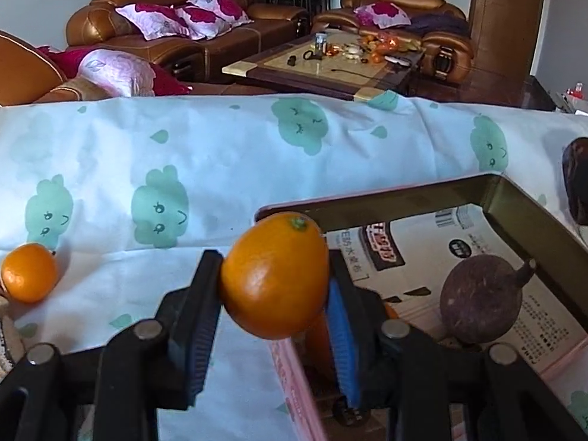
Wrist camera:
Question: If arms enter from the left and right edges of the photo and the nearer arm always does the grasp, should the left arm take the dark wrinkled fruit at (481, 295)?
Answer: no

Question: Suppose a coordinate system puts the orange at (273, 281) at a higher x than the dark wrinkled fruit at (481, 295). Toward which image side, right or left, does x increase?
Answer: left

Question: Would the dark wrinkled fruit at (481, 295) need a longer hook than the orange at (273, 281) to pull it in to the camera?
Answer: yes

